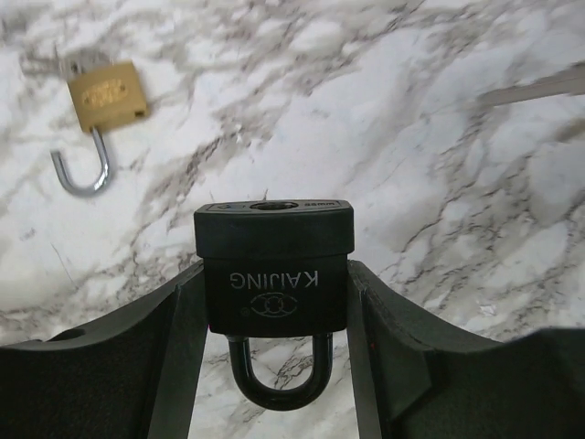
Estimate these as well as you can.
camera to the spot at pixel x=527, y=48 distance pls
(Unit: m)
Estimated at 0.279 m.
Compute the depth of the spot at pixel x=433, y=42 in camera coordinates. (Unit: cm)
Approximately 27.8 cm.
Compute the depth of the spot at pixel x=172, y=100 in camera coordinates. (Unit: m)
Roughly 0.263 m from the viewpoint.
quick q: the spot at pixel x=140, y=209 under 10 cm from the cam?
Nope.
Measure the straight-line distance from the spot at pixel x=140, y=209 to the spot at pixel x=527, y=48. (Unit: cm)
Roughly 32.0 cm in a straight line.
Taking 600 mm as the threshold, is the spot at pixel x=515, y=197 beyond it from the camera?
Nope.
